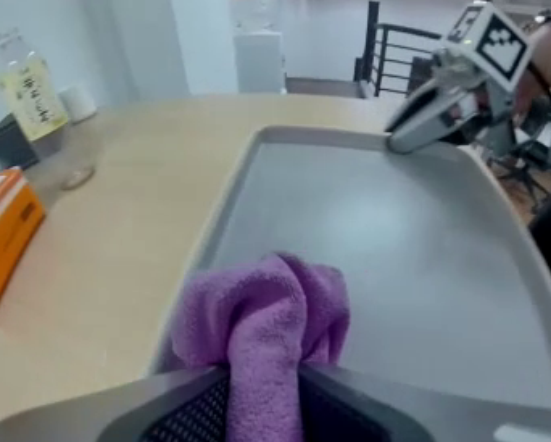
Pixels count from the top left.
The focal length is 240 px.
farther from lens, pixel [194, 387] or the tray seen at [406, 244] ... The tray seen at [406, 244].
depth to the cloth seen at [266, 341] ... 3.6 inches.
pixel [118, 244] camera range ... 7.8 inches.
shallower of pixel [314, 86] and pixel [289, 220] ... Pixel [289, 220].
pixel [379, 358] depth estimate ... 4.6 inches.
farther from viewpoint pixel [458, 75] vs pixel [343, 84] ... Pixel [343, 84].
